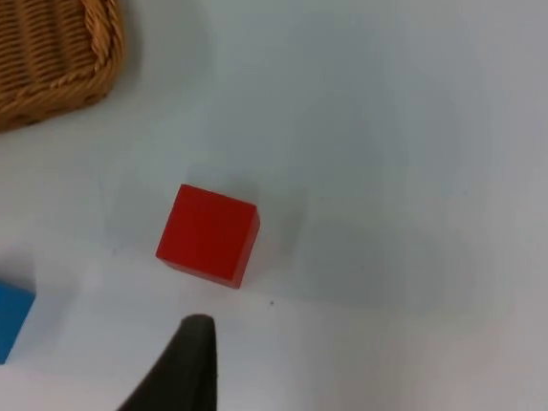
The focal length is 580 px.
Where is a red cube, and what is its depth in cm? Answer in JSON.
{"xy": [208, 234], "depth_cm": 34.5}
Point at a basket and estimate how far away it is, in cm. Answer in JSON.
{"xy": [80, 77], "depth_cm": 36.0}
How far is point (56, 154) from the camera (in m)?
0.422
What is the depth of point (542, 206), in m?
0.385
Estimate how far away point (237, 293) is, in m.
0.383
